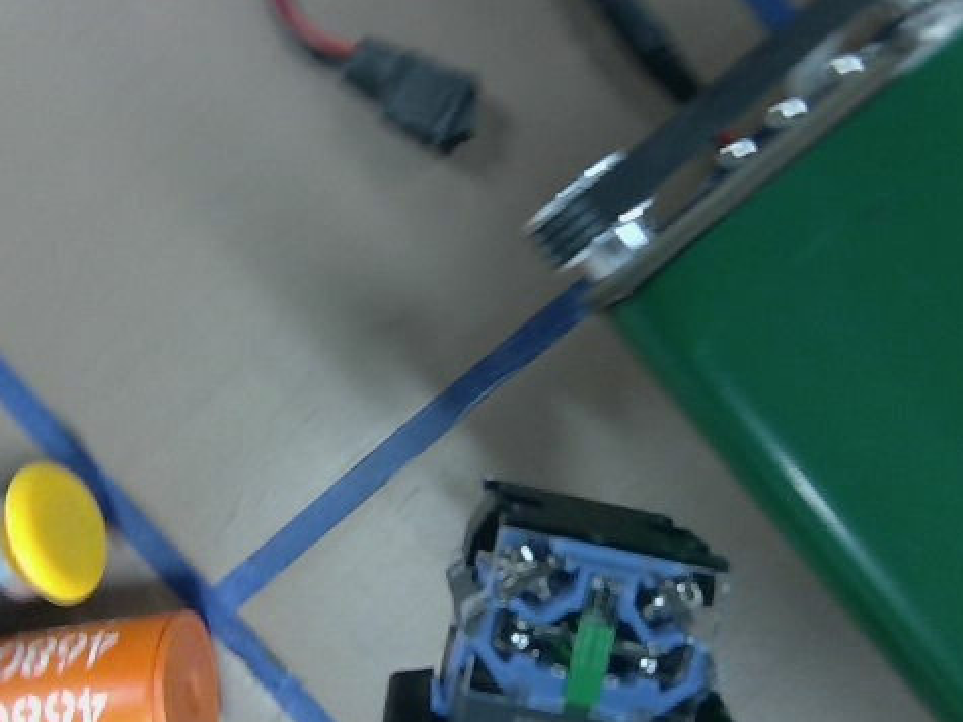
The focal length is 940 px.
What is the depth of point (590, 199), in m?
0.21
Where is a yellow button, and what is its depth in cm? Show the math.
Position in the image: (53, 524)
Edge pixels: (53, 465), (53, 601)
Apparent size = 601 - 465 = 136 px
Real size ≈ 3.7 cm
Depth = focal length · real size / apparent size = 940 · 3.7 / 136 = 25.6 cm
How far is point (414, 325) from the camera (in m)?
0.28
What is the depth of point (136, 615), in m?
0.29
